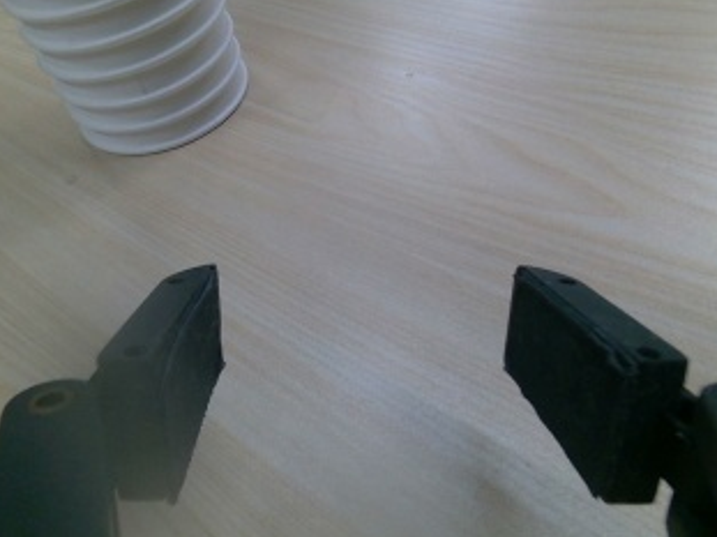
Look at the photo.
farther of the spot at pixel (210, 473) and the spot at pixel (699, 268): The spot at pixel (699, 268)
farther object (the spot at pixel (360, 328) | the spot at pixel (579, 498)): The spot at pixel (360, 328)
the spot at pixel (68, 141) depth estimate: 23.0 cm
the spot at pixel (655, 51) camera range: 22.5 cm
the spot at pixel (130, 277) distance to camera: 17.6 cm
